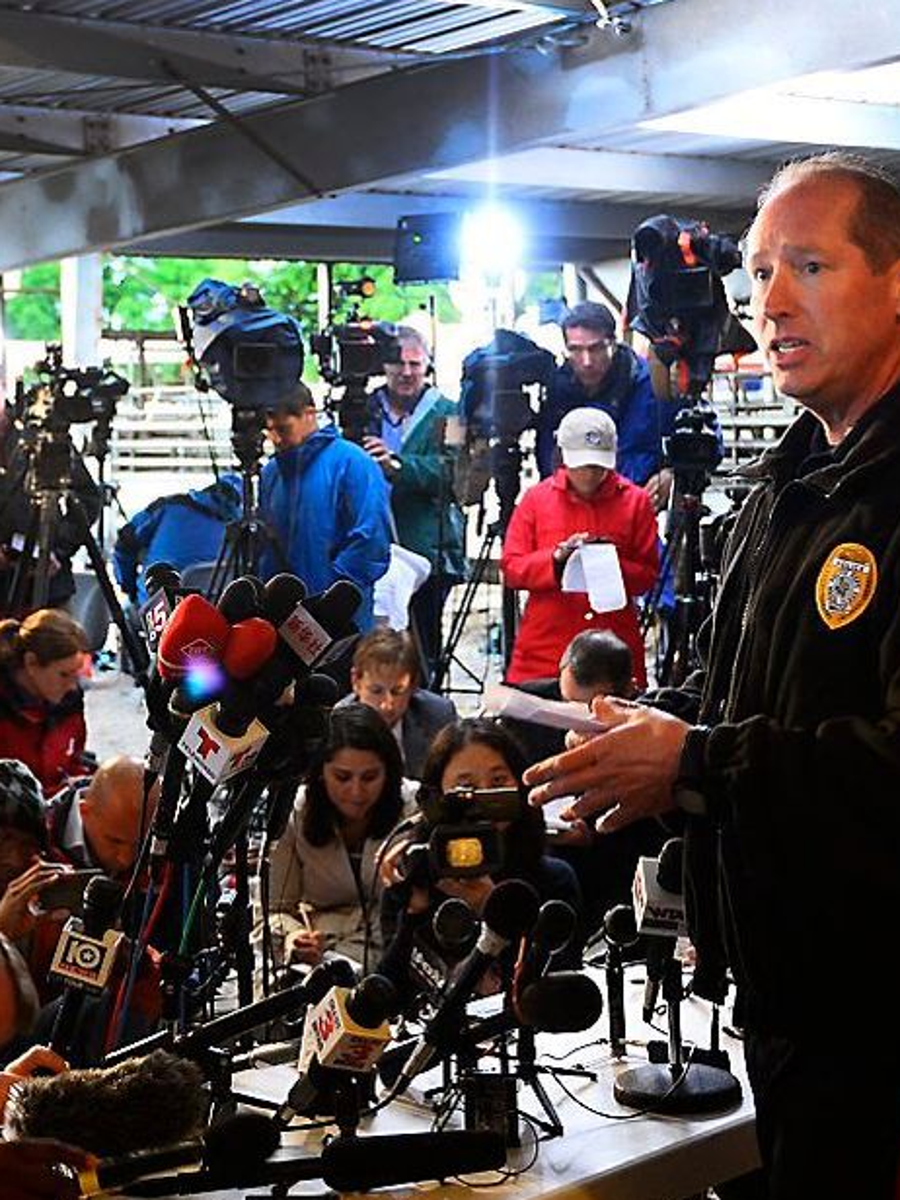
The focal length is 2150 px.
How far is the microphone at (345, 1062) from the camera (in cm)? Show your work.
Edges: (379, 976), (340, 1125)
Real size across the line of sight ≈ 16.9 cm
Size in pixels = √((379 - 340)² + (1125 - 976)²) = 154 px
Distance = focal length × real size / size in pixels = 2150 × 16.9 / 154 = 235.9 cm
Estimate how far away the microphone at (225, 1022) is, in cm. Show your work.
Edges: (108, 1062), (346, 961)
Real size across the line of sight ≈ 29.1 cm
Size in pixels = √((346 - 108)² + (1062 - 961)²) = 259 px
Distance = focal length × real size / size in pixels = 2150 × 29.1 / 259 = 241.6 cm
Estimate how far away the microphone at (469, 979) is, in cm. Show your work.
Edges: (513, 882), (404, 1092)
Real size across the line of sight ≈ 26.6 cm
Size in pixels = √((513 - 404)² + (1092 - 882)²) = 237 px
Distance = focal length × real size / size in pixels = 2150 × 26.6 / 237 = 241.3 cm
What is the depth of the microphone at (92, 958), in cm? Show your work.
Edges: (103, 874), (69, 1060)
Real size across the line of sight ≈ 21.9 cm
Size in pixels = √((103 - 69)² + (1060 - 874)²) = 189 px
Distance = focal length × real size / size in pixels = 2150 × 21.9 / 189 = 249.1 cm
